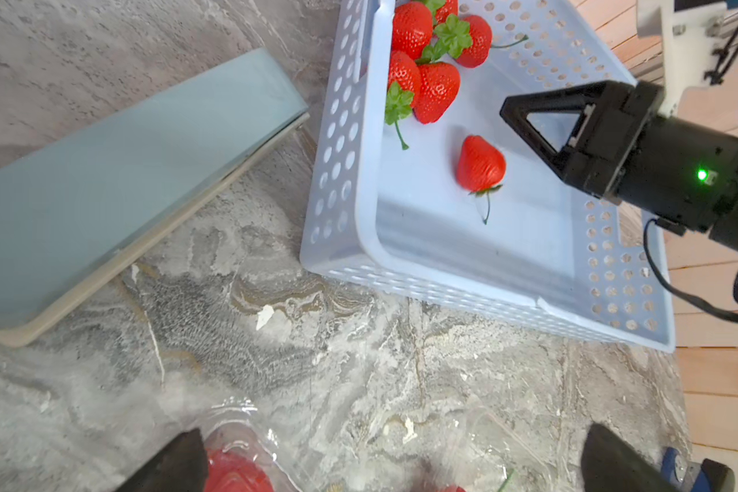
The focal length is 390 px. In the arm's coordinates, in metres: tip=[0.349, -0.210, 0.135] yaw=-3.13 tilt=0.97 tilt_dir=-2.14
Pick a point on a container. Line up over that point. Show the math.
Container: pixel (541, 269)
Spot straight below the gripper: (234, 397)
Error right in the image ≈ 0.274 m
Error up in the image ≈ 0.088 m
Image right, in the arm's axes = (cos(yaw), sin(yaw)) = (cos(-3.13), sin(-3.13)) = (-1.000, -0.012)
Image up, in the arm's axes = (-sin(yaw), cos(yaw)) = (0.012, -1.000)
Move = error right * image right + error up * image up = 0.274 * (-1.000, -0.012) + 0.088 * (0.012, -1.000) = (-0.273, -0.091) m
Goal = tip + move = (0.349, -0.210) + (-0.273, -0.091) = (0.076, -0.301) m
Distance to move = sqrt((-0.273)^2 + (-0.091)^2) = 0.288 m
Lined up already (within 0.02 m)? 0.288 >= 0.02, so no
